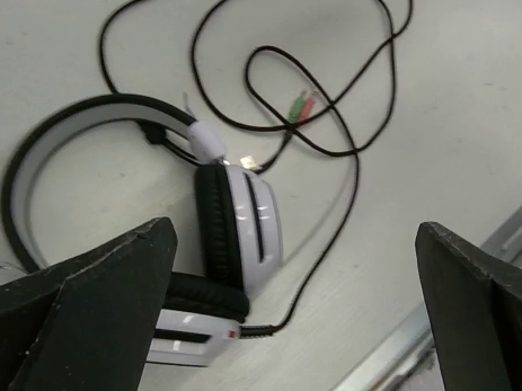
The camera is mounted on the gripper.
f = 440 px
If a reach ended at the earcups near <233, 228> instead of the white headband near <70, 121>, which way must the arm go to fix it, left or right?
left

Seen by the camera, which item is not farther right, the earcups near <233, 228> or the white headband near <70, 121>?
the white headband

